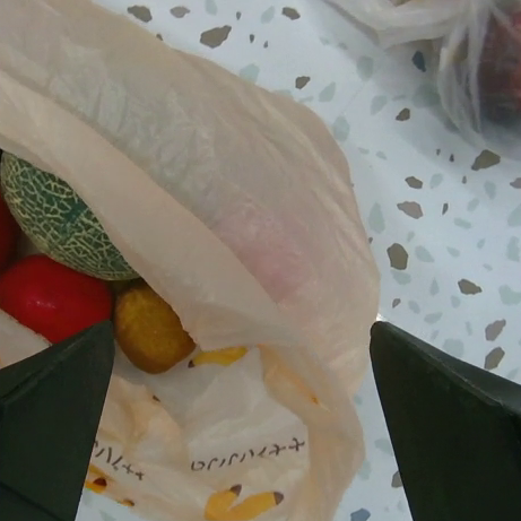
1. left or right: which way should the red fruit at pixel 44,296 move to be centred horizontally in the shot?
Right.
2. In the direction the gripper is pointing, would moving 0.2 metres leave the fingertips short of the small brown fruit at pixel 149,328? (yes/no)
No.
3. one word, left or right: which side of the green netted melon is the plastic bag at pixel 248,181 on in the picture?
Right.
